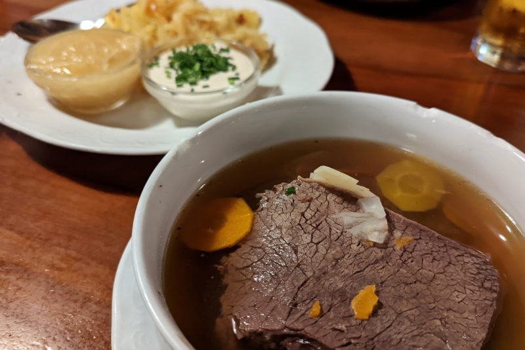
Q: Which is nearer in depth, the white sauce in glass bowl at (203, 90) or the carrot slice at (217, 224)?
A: It's the carrot slice.
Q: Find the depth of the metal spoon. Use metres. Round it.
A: About 0.44 metres from the camera.
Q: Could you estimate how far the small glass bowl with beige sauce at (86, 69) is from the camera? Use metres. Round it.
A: The camera is 0.40 metres from the small glass bowl with beige sauce at (86, 69).
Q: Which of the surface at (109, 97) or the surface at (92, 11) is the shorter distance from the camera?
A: That's the surface at (109, 97).
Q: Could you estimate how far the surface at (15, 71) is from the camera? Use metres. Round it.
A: That's 0.41 metres.
